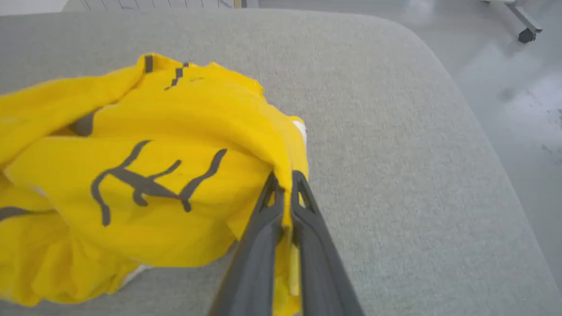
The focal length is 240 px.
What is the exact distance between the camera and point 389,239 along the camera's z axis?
0.586 ft

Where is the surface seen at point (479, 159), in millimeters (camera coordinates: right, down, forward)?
(198, 1, 233)

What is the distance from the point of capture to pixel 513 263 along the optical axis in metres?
0.183

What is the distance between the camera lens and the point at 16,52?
0.687 feet

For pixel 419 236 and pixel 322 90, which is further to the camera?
pixel 322 90

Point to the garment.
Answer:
[138,174]

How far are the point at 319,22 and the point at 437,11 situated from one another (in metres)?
0.983

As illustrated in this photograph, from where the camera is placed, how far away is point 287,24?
0.277m

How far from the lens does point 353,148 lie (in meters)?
0.207

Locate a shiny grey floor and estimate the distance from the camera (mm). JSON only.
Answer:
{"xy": [535, 102], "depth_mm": 752}

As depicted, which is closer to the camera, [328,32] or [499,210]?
[499,210]

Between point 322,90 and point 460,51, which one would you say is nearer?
point 322,90

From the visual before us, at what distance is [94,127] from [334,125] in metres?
0.179

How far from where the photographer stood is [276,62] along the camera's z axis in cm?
23.9

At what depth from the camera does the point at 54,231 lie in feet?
0.434

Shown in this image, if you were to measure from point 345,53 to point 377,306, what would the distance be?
0.798 ft

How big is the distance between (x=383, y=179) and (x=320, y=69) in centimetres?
12.7

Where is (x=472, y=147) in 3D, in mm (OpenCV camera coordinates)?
(196, -10, 239)

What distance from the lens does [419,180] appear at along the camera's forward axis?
0.681 feet
